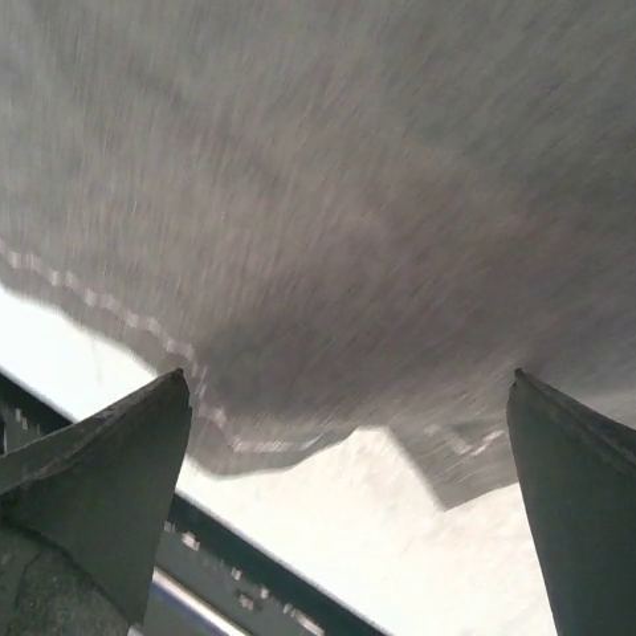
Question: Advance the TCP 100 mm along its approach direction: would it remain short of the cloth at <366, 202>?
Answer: Nope

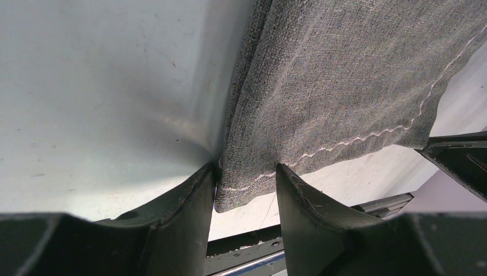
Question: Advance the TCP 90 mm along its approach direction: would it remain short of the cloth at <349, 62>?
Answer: Nope

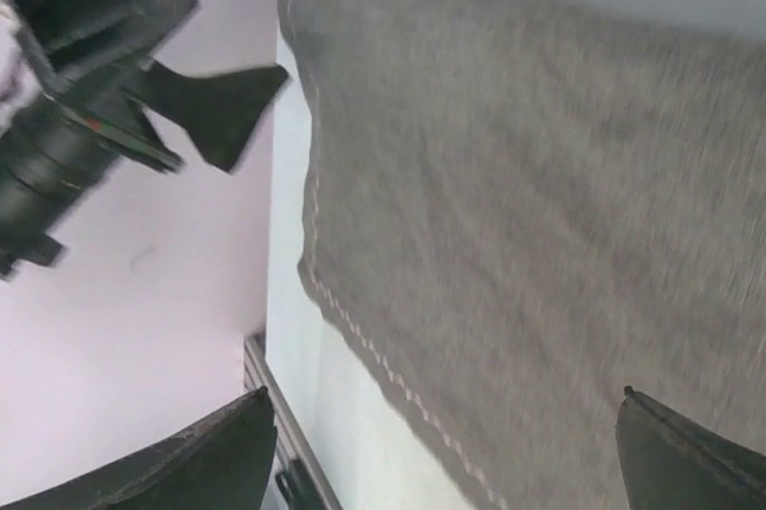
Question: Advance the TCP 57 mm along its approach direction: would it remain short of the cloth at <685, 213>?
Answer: Yep

